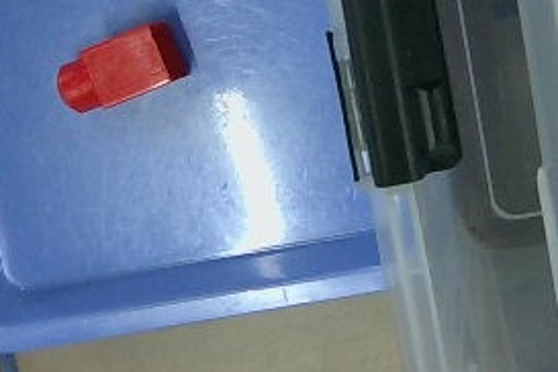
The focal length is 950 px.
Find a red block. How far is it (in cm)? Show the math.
Location: (135, 62)
Edge pixels: (59, 93), (179, 45)
Span in pixels = √((179 − 59)² + (93 − 45)²) = 129 px
Real span ≈ 6.3 cm
Distance = focal length × real span ÷ span in pixels = 950 × 6.3 ÷ 129 = 46.4 cm
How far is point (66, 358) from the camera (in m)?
0.510
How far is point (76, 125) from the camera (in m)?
0.499
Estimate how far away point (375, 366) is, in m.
0.509
